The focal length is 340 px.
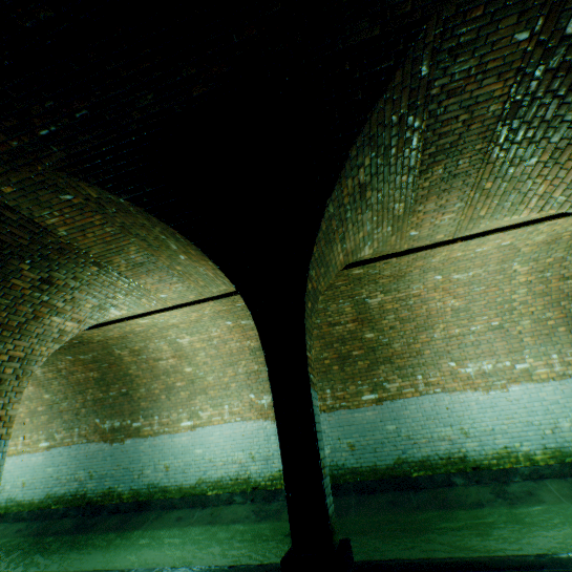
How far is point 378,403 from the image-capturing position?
8.11 meters

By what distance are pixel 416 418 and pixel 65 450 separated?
10.1m

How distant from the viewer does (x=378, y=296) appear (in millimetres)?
7953

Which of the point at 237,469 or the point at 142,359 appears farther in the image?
the point at 142,359

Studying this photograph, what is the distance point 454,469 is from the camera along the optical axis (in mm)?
7276

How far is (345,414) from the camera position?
819 cm

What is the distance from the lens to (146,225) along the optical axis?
452cm

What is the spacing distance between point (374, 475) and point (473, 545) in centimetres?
273

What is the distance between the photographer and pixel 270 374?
12.9 feet

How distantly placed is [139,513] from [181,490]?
1.19 metres

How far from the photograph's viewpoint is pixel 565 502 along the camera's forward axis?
19.9 ft

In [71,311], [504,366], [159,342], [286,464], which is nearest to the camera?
[286,464]

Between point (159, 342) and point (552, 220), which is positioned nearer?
point (552, 220)

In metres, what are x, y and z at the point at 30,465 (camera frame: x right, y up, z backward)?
(-7.96, -5.60, -9.72)

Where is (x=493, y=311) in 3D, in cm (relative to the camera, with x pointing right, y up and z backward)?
(471, -60, -792)

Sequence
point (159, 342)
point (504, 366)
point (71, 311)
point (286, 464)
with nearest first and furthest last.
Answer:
point (286, 464) → point (71, 311) → point (504, 366) → point (159, 342)

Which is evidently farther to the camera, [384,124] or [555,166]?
[555,166]

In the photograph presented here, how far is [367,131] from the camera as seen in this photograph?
3631 mm

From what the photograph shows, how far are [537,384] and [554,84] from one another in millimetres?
6340

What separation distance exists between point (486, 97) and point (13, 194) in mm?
5452

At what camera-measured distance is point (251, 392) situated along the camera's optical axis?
8887 mm

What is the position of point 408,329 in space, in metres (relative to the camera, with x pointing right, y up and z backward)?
(2.94, -1.06, -8.24)

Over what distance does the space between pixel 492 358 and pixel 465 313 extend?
3.87 ft
